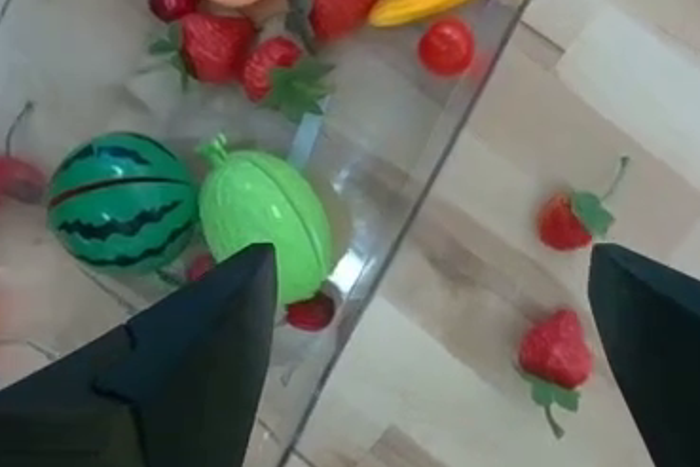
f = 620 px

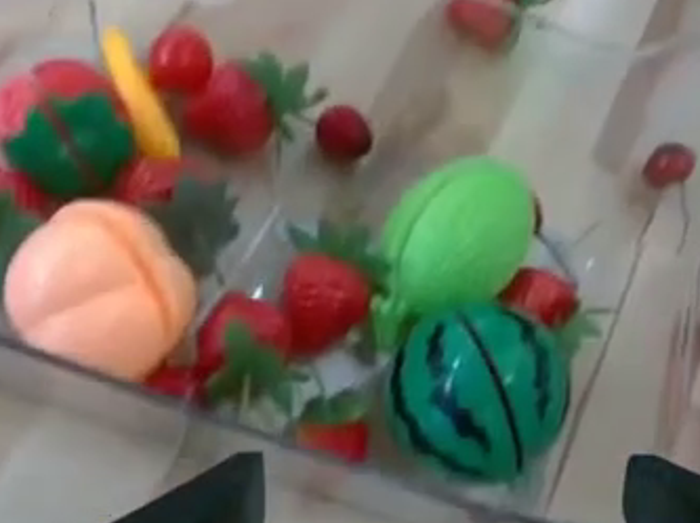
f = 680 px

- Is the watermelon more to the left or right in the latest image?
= right
